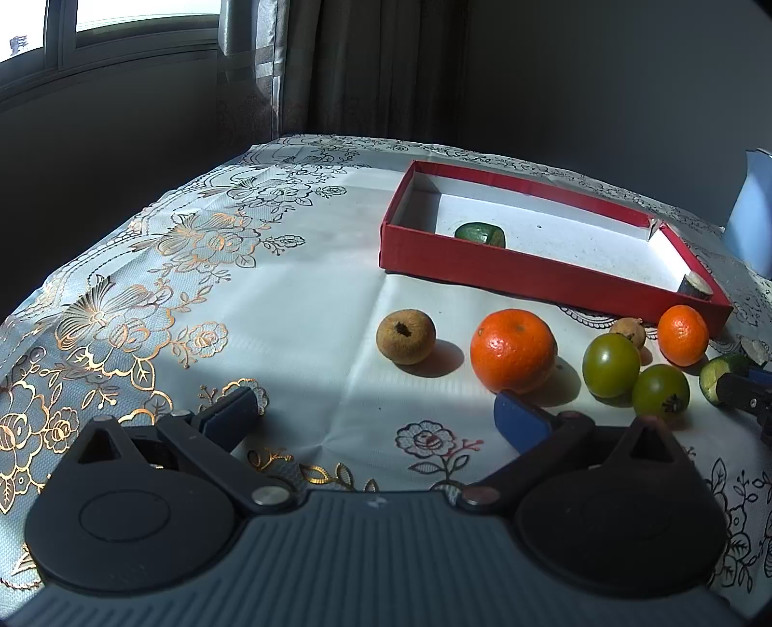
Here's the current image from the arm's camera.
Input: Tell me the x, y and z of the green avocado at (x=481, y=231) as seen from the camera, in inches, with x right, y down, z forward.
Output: [3.0, -2.1, 9.8]
